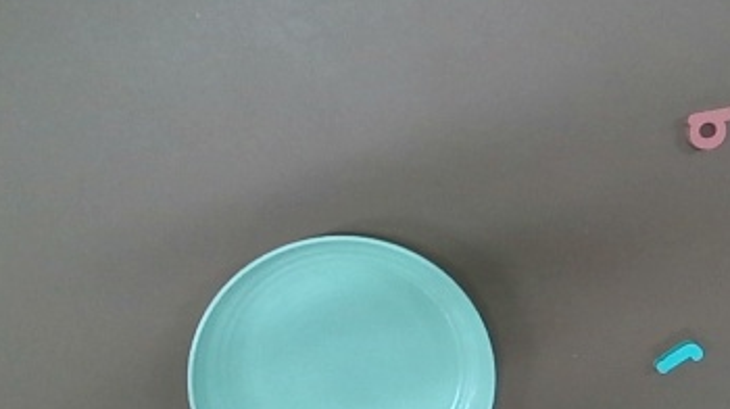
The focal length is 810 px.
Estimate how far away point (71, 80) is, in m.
0.494
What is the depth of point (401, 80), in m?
0.508
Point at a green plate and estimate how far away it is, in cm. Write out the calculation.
Position in the image: (341, 362)
Edges: (188, 378), (495, 378)
Size in pixels = 495 - 188 = 307 px
True size ≈ 19.9 cm
Distance from the camera = focal length × true size / size in pixels = 810 × 19.9 / 307 = 52.5 cm
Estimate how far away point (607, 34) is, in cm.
51.0
